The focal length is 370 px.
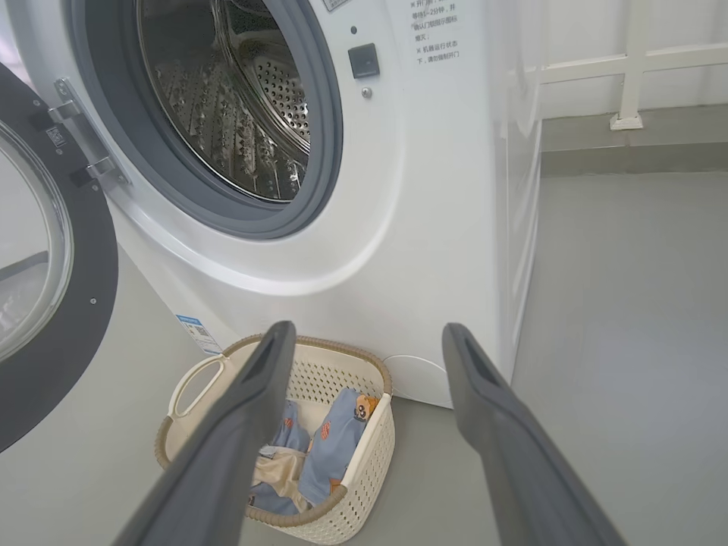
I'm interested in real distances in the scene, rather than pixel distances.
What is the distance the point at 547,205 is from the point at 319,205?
2.409ft

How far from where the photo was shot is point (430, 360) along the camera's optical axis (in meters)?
0.48

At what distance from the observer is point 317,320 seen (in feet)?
1.71

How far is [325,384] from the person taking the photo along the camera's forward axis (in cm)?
58.5

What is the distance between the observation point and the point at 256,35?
0.71 metres

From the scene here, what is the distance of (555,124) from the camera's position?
1153 millimetres

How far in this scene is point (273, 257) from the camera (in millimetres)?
505

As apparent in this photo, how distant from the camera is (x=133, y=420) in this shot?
700 millimetres

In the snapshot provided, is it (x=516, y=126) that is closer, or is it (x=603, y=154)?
(x=516, y=126)

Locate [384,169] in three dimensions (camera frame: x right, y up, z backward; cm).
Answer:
(1.7, 9.5, -35.3)

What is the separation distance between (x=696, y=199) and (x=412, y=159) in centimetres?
85.3

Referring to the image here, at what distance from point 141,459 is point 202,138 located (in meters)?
0.59

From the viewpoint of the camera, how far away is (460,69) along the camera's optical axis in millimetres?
266

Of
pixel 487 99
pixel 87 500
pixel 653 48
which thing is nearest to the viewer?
pixel 487 99

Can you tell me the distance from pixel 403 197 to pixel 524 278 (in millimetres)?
364

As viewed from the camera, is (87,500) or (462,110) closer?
(462,110)

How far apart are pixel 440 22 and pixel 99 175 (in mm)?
481

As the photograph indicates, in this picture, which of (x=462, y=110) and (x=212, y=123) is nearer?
(x=462, y=110)

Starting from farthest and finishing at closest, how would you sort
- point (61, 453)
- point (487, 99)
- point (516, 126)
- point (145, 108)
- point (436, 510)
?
point (61, 453) > point (145, 108) > point (436, 510) > point (516, 126) > point (487, 99)

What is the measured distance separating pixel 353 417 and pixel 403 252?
22.4cm

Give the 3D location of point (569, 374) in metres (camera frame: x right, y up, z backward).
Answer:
(0.311, -0.153, -0.559)

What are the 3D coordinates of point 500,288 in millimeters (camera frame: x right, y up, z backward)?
(134, -15, -372)

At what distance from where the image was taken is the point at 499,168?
31.4 cm
